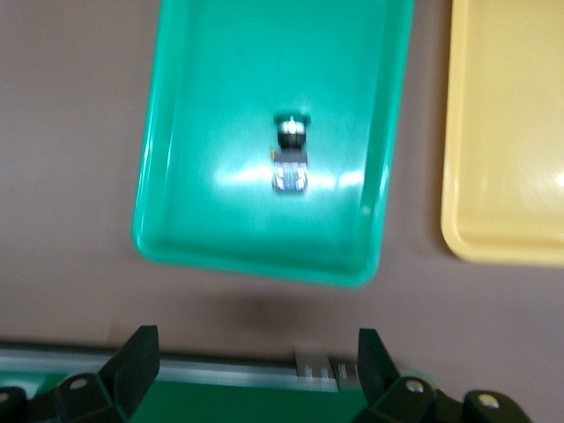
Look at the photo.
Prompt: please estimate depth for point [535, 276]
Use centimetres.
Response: 36.6

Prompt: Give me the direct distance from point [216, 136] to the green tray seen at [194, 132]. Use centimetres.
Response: 2.4

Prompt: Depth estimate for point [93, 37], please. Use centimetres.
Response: 36.7

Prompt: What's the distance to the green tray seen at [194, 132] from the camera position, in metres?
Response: 0.367

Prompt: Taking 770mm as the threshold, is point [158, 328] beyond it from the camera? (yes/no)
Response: No.

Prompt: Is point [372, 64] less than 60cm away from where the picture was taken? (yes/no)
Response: Yes.

